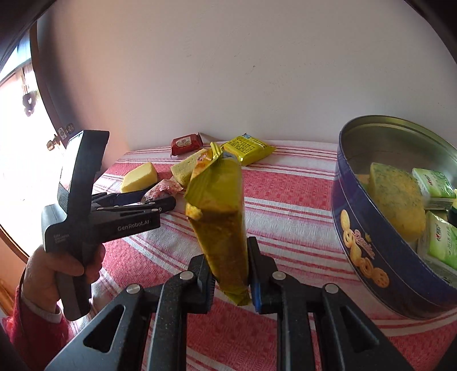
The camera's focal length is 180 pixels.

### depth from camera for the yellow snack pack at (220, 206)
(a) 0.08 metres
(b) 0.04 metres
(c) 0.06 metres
(c) 0.06 metres

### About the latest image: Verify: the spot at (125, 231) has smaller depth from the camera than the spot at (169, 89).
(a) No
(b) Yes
(b) Yes

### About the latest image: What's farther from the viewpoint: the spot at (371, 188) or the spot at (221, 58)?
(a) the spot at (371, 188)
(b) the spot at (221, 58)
(b) the spot at (221, 58)

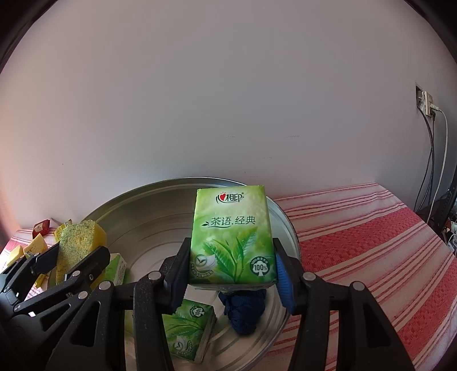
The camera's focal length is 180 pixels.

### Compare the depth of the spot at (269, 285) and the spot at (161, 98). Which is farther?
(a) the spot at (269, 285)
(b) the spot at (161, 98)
(b) the spot at (161, 98)

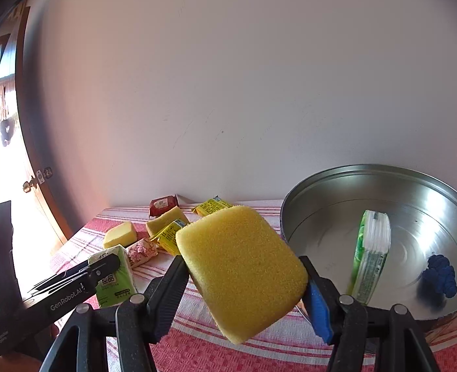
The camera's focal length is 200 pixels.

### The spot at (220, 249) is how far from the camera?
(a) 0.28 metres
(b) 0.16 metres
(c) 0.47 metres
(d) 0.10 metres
(d) 0.10 metres

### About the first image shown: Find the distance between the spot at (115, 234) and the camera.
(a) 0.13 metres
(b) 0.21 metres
(a) 0.13 metres

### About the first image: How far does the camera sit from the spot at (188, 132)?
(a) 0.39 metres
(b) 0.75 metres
(a) 0.39 metres

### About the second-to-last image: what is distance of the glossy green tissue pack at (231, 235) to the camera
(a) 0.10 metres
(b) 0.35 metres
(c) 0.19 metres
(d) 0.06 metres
(a) 0.10 metres

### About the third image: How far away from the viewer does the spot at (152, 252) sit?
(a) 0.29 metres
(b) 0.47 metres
(a) 0.29 metres

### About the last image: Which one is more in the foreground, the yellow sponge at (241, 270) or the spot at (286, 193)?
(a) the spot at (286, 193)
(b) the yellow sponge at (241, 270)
(b) the yellow sponge at (241, 270)

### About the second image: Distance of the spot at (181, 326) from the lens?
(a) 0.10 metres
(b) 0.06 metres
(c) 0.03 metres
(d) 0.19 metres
(a) 0.10 metres

